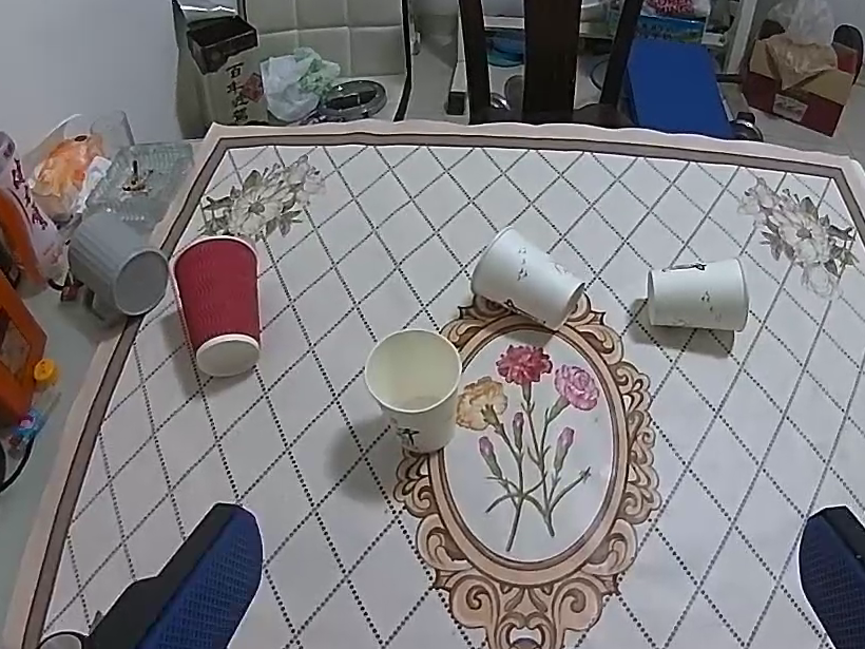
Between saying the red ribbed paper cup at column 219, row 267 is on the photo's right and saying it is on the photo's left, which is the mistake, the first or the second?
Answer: the first
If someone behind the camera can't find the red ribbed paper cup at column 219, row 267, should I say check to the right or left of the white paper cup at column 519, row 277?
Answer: left
